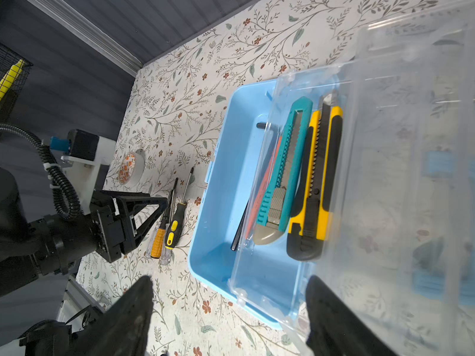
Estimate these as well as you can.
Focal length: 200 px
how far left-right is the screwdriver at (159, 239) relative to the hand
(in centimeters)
13.9 cm to the left.
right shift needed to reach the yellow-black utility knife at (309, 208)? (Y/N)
Y.
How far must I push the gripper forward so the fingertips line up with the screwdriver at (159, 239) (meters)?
0.250 m.
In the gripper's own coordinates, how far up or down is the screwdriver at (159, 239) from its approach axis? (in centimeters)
21.1 cm down.
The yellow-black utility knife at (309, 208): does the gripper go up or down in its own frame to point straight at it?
Down.
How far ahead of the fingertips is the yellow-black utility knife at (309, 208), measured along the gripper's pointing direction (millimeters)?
87 mm.
